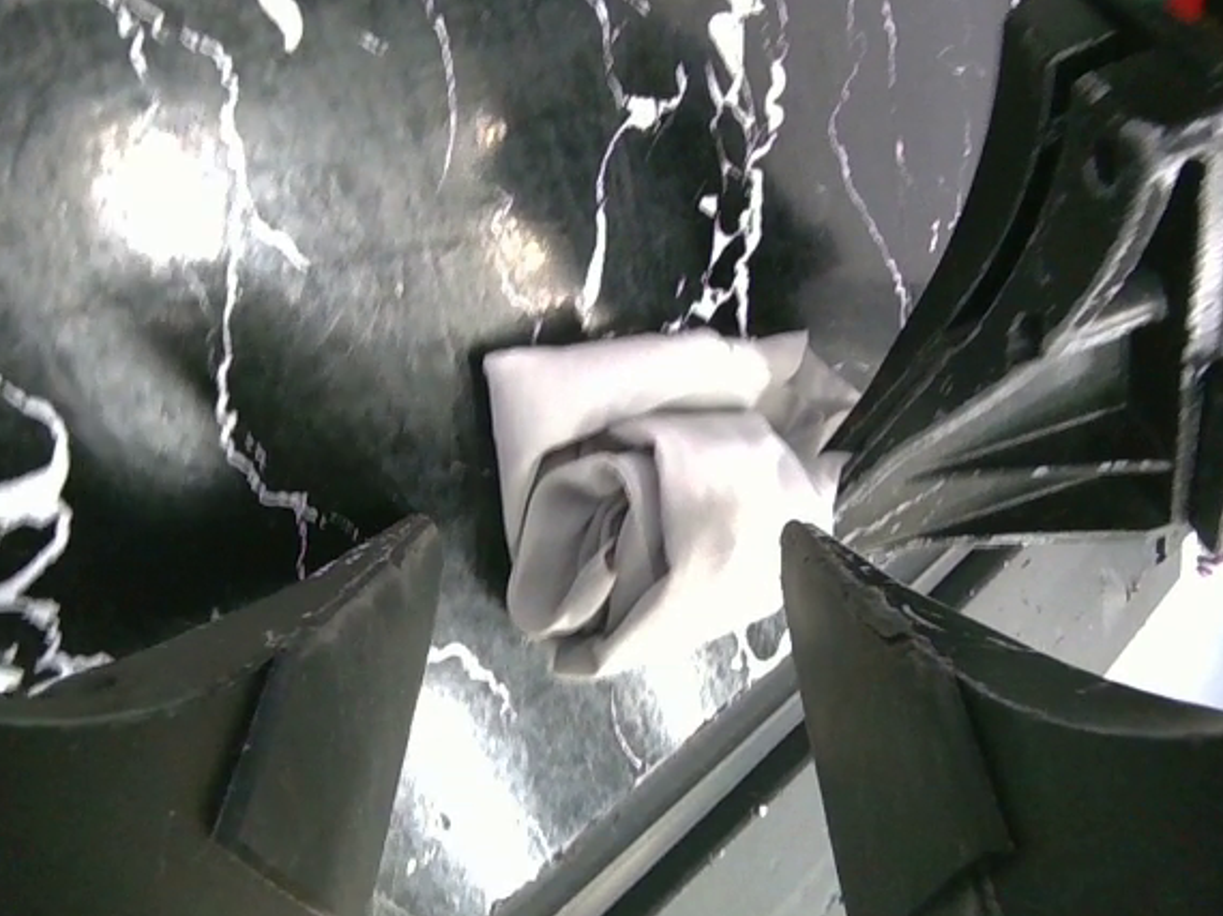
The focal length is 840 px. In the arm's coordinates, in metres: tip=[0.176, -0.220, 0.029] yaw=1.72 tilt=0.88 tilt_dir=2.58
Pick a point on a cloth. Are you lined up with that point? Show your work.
Cloth: pixel (659, 455)
Going straight down, the gripper lands at: (558, 518)
Offset right in the image ≈ 0.017 m
Offset up in the image ≈ 0.012 m
Image right, in the arm's axes = (cos(yaw), sin(yaw)) = (cos(1.72), sin(1.72)) = (-0.149, 0.989)
Image up, in the arm's axes = (-sin(yaw), cos(yaw)) = (-0.989, -0.149)
Move = offset right · image right + offset up · image up = 0.017 · (-0.149, 0.989) + 0.012 · (-0.989, -0.149) = (-0.014, 0.015) m
New position = tip + move = (0.176, -0.220) + (-0.014, 0.015) = (0.162, -0.205) m
Length of the move = √((-0.014)² + 0.015²) = 0.021 m
Lined up (within 0.02 m)? 0.021 ≥ 0.02, so no
